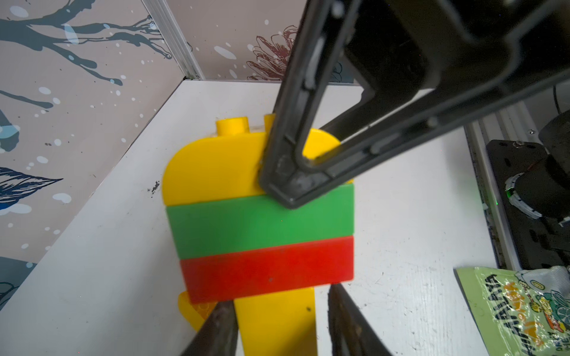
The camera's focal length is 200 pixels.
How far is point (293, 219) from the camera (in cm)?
6.7
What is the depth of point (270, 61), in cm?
55.7
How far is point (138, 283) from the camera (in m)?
0.313
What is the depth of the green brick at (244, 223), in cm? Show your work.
True size ≈ 6.0 cm
Edges: (172, 233), (353, 210)
Apparent size = √((353 - 172)² + (233 - 210)²) = 182 px
Depth = focal length × true size / apparent size = 200 × 6.0 / 182 = 6.6 cm
